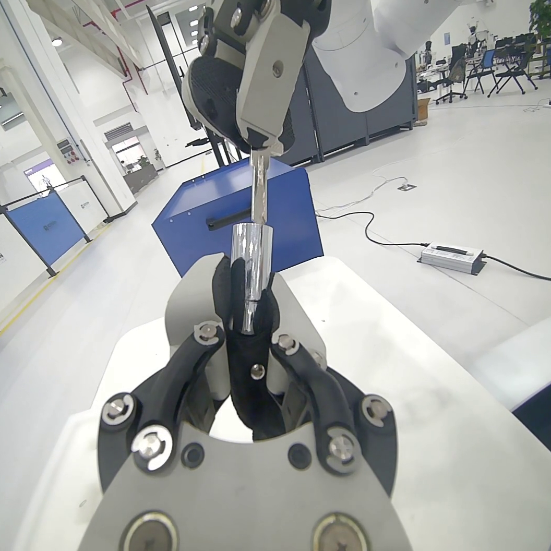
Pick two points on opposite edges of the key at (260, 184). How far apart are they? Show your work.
Actual span ≈ 3.3 cm
Endpoints: (260, 224), (261, 151)
Apparent span = sqrt((261 - 260)^2 + (224 - 151)^2) = 73 px
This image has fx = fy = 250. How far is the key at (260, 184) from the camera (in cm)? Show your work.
Distance = focal length * actual span / apparent span = 250 * 3.3 / 73 = 11.3 cm
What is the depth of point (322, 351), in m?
0.09
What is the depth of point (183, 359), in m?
0.08
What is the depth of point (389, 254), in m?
1.57
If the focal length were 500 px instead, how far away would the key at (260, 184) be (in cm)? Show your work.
Distance = focal length * actual span / apparent span = 500 * 3.3 / 73 = 22.6 cm
